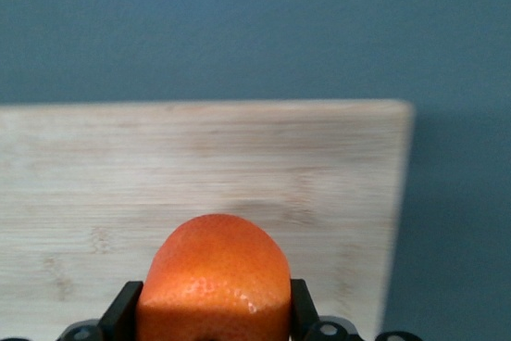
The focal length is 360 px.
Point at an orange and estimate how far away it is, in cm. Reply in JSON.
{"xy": [212, 313], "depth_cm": 12.7}
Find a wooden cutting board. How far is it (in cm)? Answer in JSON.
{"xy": [62, 197], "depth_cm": 21.7}
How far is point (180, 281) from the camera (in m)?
0.130
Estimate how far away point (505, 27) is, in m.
0.186
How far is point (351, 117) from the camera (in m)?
0.192
